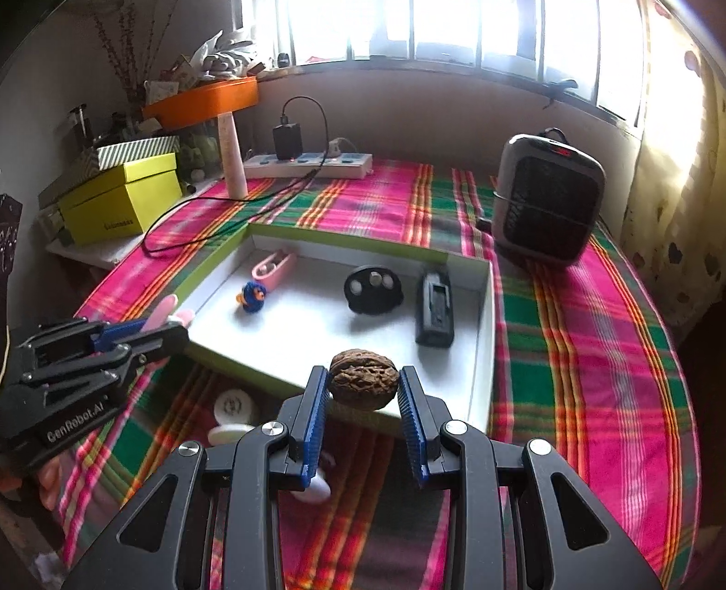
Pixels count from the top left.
Question: delta depth the point at (519, 130) vs the point at (248, 462)?
Answer: 386 millimeters behind.

Question: Which of these is closer to the viewer: the point at (484, 311) or the point at (397, 388)?
Answer: The point at (397, 388) is closer to the camera.

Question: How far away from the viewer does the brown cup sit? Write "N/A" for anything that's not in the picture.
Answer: N/A

Question: Where in the image do you see the walnut, and how far from the camera (in mm)? Write "N/A" for anything that's not in the picture.
Answer: (363, 379), 105 millimeters

